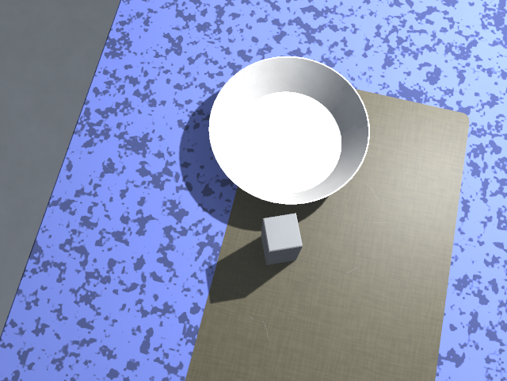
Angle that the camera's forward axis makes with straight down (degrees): 17°
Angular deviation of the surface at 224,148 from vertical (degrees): 30°
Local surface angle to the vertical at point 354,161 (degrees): 30°
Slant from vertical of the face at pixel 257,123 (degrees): 90°
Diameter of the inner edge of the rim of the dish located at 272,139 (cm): 14 centimetres
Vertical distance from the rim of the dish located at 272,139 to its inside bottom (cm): 3 centimetres
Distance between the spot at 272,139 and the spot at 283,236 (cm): 12 centimetres
